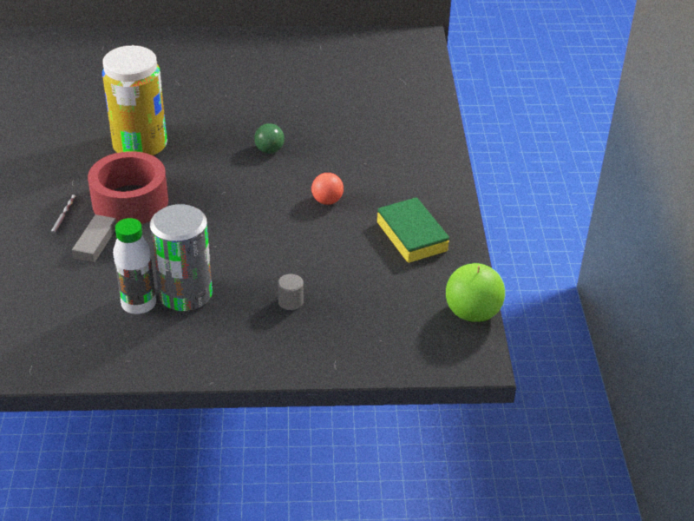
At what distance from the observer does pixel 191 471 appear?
199.7 centimetres

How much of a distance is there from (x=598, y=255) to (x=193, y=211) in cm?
107.9

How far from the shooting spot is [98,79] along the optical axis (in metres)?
1.785

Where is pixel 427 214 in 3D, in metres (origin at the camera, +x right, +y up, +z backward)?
(0.106, 0.060, -1.513)

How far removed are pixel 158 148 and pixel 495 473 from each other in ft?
2.766

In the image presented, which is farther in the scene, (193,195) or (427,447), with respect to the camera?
(427,447)

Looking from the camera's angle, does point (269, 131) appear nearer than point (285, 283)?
No

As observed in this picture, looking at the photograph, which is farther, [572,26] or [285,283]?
[572,26]

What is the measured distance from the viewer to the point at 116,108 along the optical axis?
1.574 m

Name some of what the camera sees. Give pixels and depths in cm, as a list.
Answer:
- cylinder (291,292): 138.6 cm
- block (94,238): 147.6 cm

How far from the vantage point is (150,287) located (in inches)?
54.50

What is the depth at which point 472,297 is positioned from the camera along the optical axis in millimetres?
1355

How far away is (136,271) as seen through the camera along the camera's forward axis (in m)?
1.353

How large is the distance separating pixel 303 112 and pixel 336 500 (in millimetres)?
677

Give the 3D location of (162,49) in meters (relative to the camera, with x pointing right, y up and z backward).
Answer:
(-0.299, 0.342, -1.853)

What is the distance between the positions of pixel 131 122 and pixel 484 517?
89.7cm

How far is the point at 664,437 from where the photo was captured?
71.40 inches

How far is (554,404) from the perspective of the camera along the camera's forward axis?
213.1 centimetres
